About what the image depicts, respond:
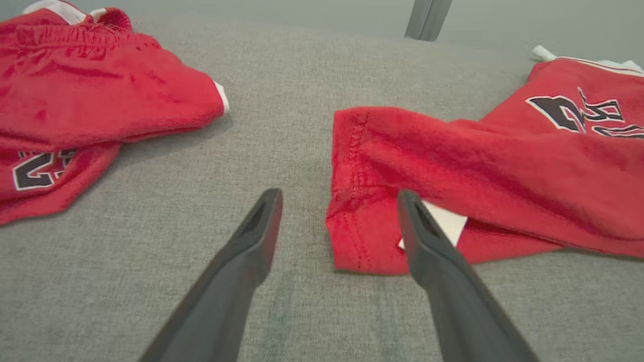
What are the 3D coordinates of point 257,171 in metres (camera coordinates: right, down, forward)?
(-0.041, -0.006, 0.187)

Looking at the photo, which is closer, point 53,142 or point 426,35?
point 53,142

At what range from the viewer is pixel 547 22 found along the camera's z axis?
59.1 cm

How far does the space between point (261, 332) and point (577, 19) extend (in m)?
0.839

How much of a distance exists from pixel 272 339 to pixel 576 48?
870 millimetres

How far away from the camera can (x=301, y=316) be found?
14.0cm

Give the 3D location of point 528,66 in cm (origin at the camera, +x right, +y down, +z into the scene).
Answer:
(24.7, -13.8, 33.6)

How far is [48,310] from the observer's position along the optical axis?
13.3 centimetres

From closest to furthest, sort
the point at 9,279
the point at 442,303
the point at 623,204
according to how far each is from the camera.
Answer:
the point at 442,303
the point at 9,279
the point at 623,204

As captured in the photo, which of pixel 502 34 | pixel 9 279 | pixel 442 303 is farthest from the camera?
pixel 502 34

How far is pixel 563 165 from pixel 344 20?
1.858 ft

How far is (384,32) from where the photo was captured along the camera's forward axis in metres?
0.626

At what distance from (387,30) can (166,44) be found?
1.603 ft

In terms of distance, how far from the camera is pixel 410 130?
15.0 cm

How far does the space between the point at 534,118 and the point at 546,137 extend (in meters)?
0.058

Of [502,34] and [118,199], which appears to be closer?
[118,199]

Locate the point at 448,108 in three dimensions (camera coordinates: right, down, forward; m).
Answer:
(0.109, -0.063, 0.247)

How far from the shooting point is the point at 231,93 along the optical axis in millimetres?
234

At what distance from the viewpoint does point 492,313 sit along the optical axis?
0.196 feet

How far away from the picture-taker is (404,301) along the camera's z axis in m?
0.147

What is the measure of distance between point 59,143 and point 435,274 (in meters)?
0.196

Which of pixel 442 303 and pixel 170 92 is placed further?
pixel 170 92

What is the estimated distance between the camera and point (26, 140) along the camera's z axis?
0.525 ft
